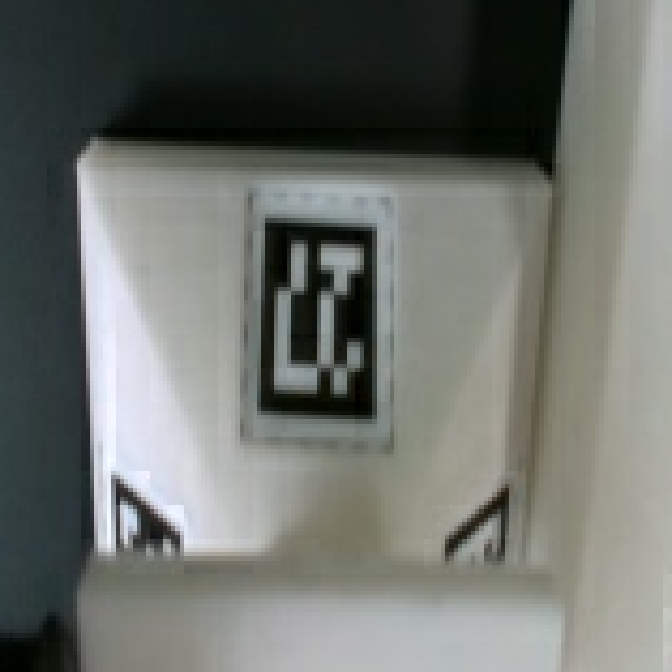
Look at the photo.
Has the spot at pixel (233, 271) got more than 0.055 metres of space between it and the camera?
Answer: yes
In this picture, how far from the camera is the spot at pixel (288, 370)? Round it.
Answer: around 12 centimetres
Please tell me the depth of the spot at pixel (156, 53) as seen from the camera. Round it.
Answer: around 12 centimetres
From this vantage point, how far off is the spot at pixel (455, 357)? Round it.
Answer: around 12 centimetres
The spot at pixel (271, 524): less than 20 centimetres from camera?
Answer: yes
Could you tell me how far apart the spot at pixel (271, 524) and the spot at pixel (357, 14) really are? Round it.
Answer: around 5 centimetres
